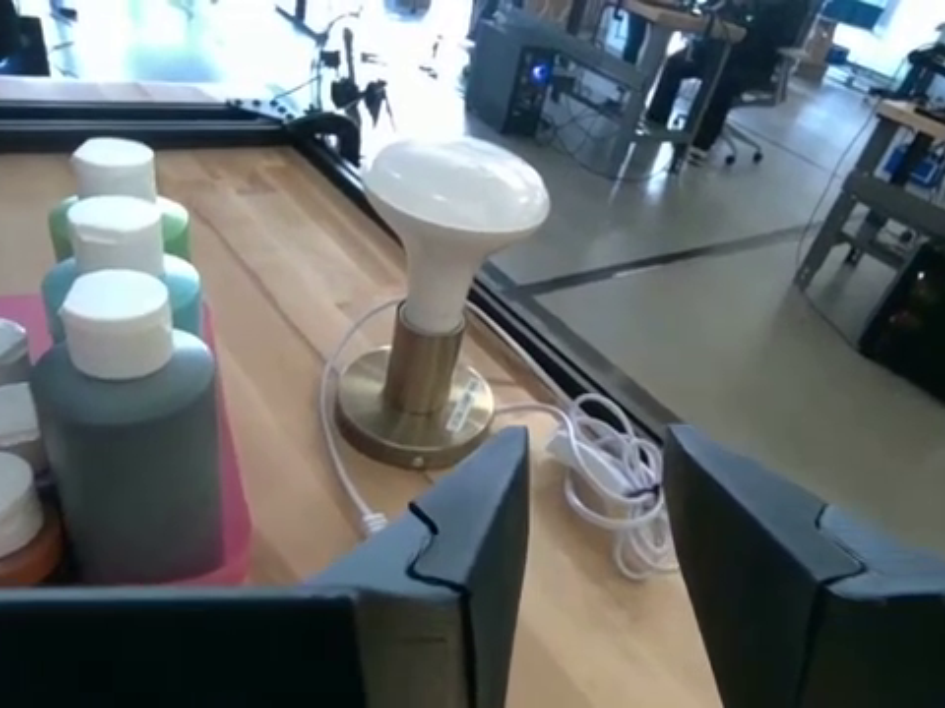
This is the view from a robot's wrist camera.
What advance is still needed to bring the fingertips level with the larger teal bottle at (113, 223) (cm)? 11.6 cm
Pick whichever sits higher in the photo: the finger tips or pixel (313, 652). the finger tips
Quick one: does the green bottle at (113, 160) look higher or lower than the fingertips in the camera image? higher
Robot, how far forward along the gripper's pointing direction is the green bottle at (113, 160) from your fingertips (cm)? 15.6 cm
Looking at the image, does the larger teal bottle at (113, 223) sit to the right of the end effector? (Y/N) N
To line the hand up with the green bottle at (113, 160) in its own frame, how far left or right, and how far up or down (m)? left: 0.178 m, then up: 0.038 m
